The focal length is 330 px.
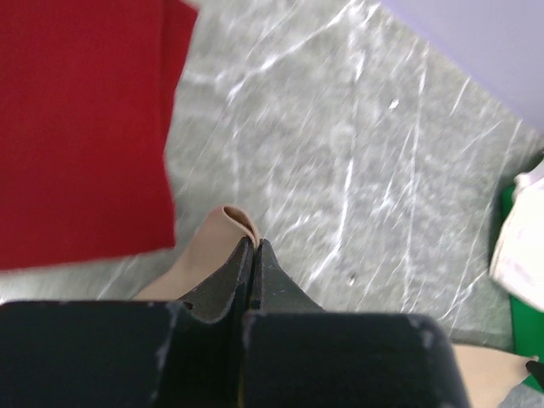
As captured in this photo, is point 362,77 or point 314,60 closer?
point 314,60

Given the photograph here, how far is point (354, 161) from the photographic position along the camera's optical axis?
13.54 inches

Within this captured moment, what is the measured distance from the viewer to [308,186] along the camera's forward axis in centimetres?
31.7

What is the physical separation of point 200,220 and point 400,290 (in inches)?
10.35

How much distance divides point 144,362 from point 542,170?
58.0cm

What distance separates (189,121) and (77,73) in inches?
3.93

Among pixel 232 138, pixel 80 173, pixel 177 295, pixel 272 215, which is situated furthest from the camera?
pixel 272 215

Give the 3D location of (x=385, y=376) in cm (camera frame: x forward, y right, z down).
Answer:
(2.9, 1.0, 1.5)

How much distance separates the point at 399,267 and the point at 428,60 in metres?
0.247

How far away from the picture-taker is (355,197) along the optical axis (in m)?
0.348

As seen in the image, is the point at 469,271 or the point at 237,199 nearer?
the point at 237,199

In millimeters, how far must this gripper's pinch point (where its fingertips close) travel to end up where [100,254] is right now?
96

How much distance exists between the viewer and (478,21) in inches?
13.60

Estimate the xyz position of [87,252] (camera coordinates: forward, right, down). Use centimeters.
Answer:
(17.8, -9.9, 2.5)

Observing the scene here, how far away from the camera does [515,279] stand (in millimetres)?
463

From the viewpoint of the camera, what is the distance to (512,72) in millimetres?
413

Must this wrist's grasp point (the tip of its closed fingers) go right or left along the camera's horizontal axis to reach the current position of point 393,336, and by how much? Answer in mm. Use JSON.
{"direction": "right", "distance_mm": 18}

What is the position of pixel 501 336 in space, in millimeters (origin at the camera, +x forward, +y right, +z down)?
(528, 371, 209)

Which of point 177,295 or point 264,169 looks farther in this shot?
point 264,169

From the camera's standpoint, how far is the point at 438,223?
1.383 feet

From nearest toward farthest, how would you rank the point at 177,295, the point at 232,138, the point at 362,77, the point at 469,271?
the point at 177,295, the point at 232,138, the point at 362,77, the point at 469,271

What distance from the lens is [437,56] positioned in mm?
397

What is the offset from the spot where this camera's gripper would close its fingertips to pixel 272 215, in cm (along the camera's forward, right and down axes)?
(15.0, 0.7, -0.9)

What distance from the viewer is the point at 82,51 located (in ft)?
0.532

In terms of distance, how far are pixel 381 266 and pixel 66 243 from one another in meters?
0.312

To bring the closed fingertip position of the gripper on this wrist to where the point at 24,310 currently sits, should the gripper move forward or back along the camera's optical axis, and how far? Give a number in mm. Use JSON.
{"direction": "back", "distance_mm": 116}

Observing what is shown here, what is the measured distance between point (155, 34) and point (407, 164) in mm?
304
